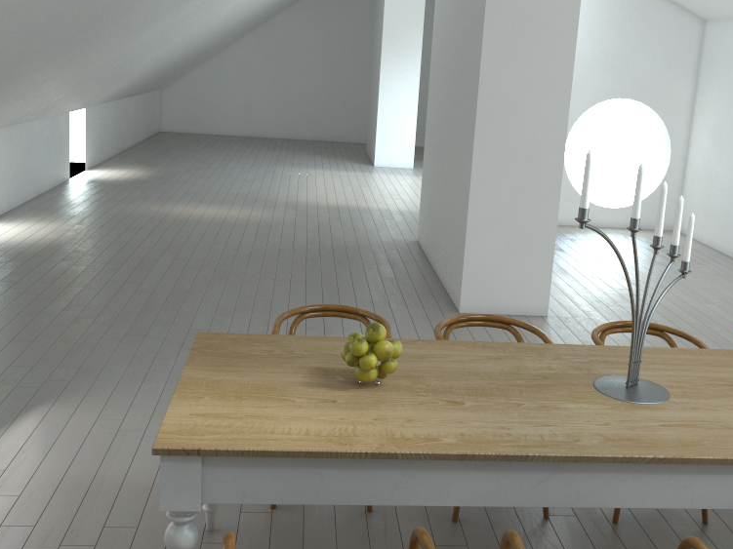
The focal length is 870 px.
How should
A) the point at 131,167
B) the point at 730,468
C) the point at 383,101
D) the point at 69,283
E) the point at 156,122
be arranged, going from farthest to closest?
1. the point at 156,122
2. the point at 383,101
3. the point at 131,167
4. the point at 69,283
5. the point at 730,468

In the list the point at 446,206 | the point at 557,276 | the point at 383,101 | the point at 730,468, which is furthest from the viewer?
the point at 383,101

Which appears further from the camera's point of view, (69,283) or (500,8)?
(69,283)

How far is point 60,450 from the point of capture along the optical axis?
4.14 meters

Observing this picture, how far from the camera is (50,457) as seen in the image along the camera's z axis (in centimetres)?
406

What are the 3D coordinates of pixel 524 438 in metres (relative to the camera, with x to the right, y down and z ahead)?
(0.48, 0.49, 2.62)

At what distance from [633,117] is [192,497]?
54.2ft

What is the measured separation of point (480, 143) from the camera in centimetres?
639

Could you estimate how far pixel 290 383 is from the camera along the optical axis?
294cm

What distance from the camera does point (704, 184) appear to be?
10.1 meters

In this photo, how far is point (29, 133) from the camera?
10.0 meters

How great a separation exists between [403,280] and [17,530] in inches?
179

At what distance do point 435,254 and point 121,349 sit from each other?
3.36 meters

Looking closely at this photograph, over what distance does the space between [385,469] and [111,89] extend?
428 inches

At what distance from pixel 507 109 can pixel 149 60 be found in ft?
22.9

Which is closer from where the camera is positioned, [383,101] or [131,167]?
[131,167]

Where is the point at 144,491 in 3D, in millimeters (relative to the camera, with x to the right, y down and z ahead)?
(-946, 929, 3798)

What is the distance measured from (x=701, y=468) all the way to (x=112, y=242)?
673 centimetres

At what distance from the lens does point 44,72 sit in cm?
744

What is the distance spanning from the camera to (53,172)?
36.3ft

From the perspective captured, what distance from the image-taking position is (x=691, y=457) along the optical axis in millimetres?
2553

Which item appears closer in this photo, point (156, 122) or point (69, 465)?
point (69, 465)

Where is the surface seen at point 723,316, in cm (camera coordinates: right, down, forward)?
(295, 35, 705)
